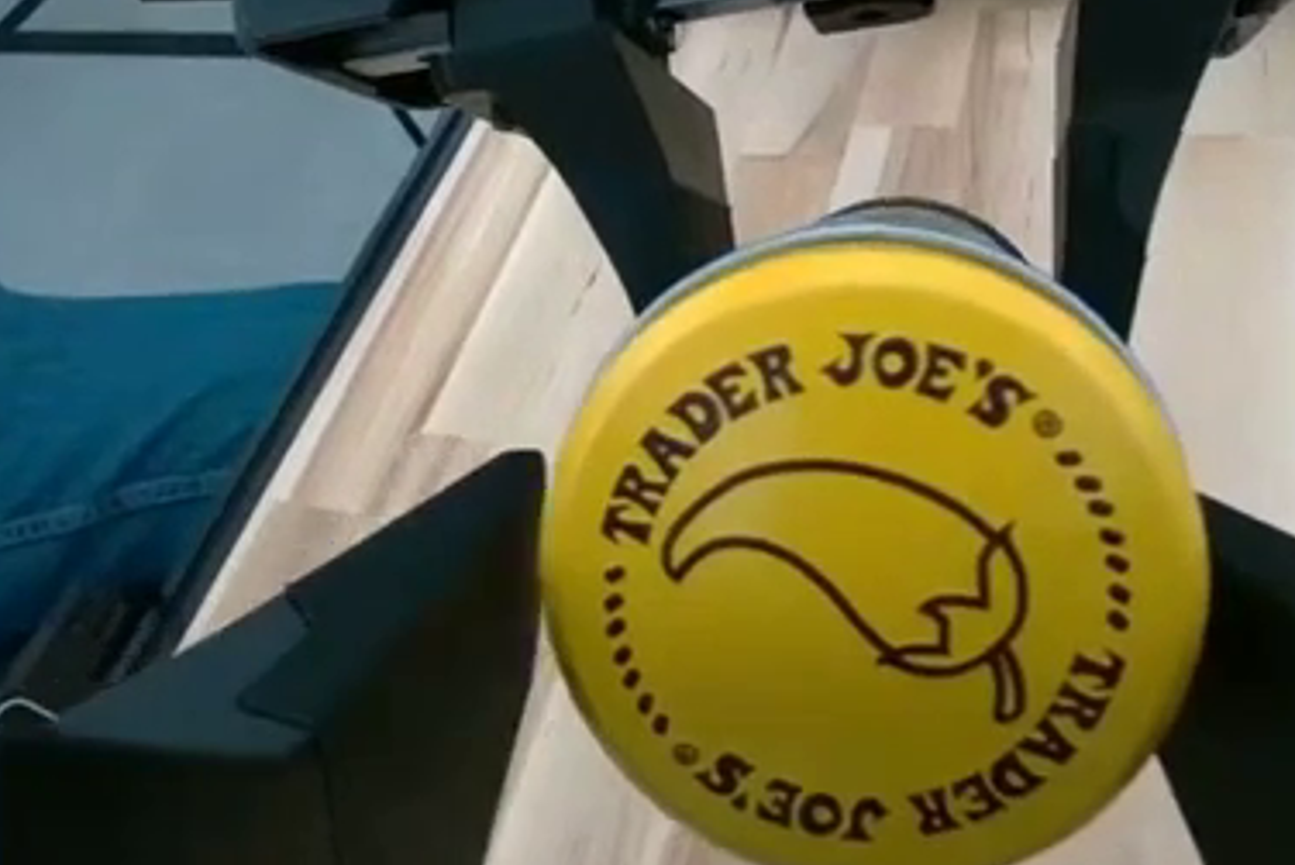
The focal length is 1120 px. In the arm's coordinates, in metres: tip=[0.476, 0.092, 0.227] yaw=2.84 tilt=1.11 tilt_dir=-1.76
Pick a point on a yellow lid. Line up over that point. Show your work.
Yellow lid: pixel (876, 591)
Going straight down, the gripper lands at: (832, 510)
Gap right in the image ≈ 0.005 m
Gap up in the image ≈ -0.022 m
Image right, in the arm's axes = (cos(yaw), sin(yaw)) = (cos(2.84), sin(2.84)) = (-0.955, 0.297)
Image up, in the arm's axes = (-sin(yaw), cos(yaw)) = (-0.297, -0.955)
Move = gap right × image right + gap up × image up = 0.005 × (-0.955, 0.297) + (-0.022) × (-0.297, -0.955) = (0.002, 0.022) m
New position = tip + move = (0.476, 0.092) + (0.002, 0.022) = (0.478, 0.114) m
Distance to move = √(0.002² + 0.022²) = 0.022 m
Lined up already (within 0.02 m)? 0.022 ≥ 0.02, so no
